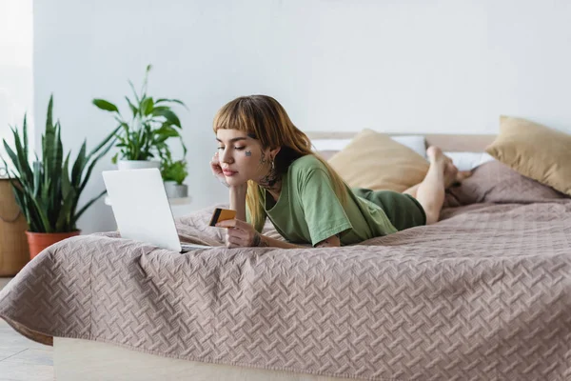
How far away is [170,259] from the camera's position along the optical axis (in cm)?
154

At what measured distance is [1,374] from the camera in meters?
2.09

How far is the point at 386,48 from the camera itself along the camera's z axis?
3561 millimetres

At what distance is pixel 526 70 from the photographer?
3361mm

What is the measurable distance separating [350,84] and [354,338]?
241 cm

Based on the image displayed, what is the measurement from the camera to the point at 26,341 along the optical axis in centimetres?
250

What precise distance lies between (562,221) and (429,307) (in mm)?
1219

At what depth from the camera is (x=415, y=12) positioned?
350 cm

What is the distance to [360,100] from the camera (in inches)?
143

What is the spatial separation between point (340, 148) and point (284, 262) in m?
1.99

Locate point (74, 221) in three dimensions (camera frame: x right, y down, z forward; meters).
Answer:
(-1.13, 0.17, 3.60)

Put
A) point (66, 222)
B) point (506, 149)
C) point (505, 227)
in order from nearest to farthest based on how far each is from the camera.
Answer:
point (505, 227) < point (506, 149) < point (66, 222)

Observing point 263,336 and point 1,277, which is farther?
point 1,277

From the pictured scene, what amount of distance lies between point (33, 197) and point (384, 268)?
252cm

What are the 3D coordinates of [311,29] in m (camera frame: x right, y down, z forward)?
(0.14, -0.88, 3.68)

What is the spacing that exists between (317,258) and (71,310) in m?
0.61

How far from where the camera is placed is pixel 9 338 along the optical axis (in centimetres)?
254

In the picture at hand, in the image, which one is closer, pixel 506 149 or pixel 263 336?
pixel 263 336

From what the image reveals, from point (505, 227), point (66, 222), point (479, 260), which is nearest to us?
point (479, 260)

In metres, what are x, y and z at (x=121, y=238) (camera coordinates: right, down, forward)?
(-0.42, 0.12, 1.70)

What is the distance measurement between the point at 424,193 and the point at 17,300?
1.70 m

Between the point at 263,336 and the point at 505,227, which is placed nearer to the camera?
the point at 263,336

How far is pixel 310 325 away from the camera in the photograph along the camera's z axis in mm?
1436
